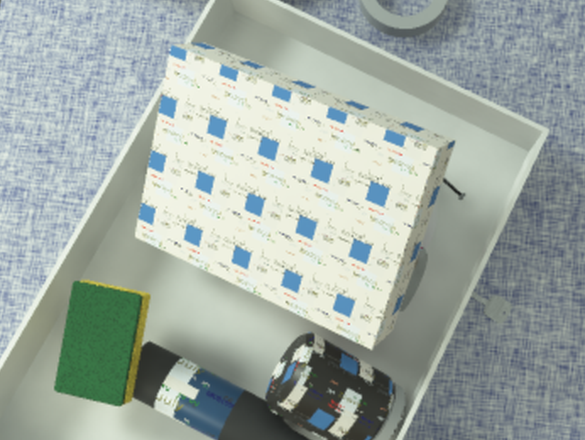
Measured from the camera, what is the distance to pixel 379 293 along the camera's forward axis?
2.547 ft

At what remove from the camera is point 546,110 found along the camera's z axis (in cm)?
97.1

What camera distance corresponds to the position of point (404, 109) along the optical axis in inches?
38.55

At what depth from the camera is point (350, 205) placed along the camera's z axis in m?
0.770

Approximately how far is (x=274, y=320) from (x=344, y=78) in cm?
29.7

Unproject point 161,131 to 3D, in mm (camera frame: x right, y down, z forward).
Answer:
(-130, -88, 850)

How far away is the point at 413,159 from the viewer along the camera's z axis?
2.397ft

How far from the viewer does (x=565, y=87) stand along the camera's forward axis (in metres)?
0.976

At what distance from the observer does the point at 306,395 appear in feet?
2.641

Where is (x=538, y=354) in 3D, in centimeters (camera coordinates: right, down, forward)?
(27.5, 15.0, 91.0)

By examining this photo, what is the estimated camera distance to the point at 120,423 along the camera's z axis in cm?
92.0

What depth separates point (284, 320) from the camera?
93.3 cm

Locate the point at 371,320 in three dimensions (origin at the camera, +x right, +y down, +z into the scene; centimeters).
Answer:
(7.5, 9.6, 78.7)

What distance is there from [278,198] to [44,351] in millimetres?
336
